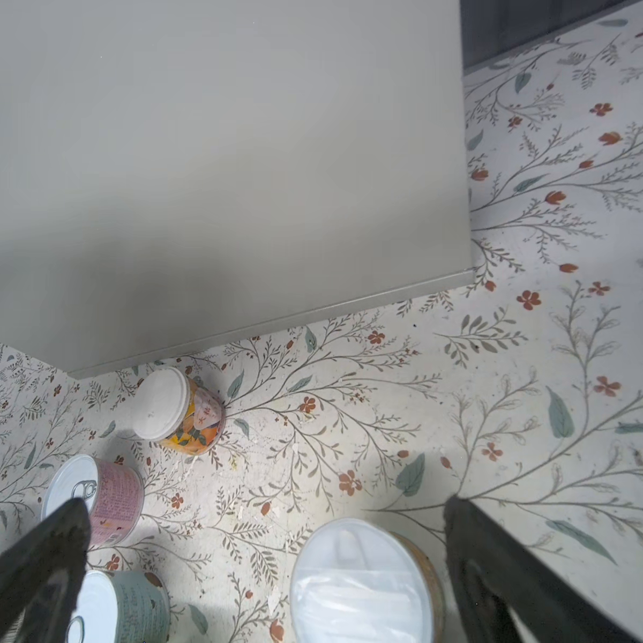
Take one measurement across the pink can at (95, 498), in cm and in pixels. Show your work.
Actual size ≈ 9.7 cm
Opposite edges: (53, 476), (137, 520)
Apparent size = √((137 − 53)² + (520 − 476)²) = 95 px
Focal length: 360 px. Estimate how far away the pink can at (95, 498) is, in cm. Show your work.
Distance from the camera = focal length × actual size ÷ apparent size = 360 × 9.7 ÷ 95 = 36.8 cm
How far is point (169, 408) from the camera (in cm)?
33.0
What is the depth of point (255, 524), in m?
0.321
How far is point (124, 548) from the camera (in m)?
0.370
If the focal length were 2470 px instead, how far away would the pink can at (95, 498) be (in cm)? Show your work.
Distance from the camera = focal length × actual size ÷ apparent size = 2470 × 9.7 ÷ 95 = 252.2 cm
